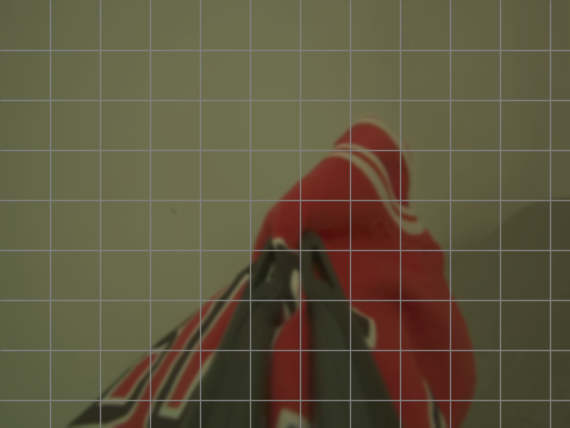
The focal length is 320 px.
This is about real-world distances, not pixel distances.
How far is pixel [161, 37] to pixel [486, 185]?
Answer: 681 millimetres
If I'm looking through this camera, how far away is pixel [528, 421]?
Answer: 262 millimetres
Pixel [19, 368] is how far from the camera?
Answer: 335 millimetres
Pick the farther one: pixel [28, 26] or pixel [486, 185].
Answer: pixel [486, 185]
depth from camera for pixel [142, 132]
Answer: 368 millimetres
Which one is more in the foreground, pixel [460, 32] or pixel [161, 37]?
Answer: pixel [161, 37]
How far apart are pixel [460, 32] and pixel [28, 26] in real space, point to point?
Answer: 690 millimetres
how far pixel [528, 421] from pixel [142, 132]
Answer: 483 millimetres
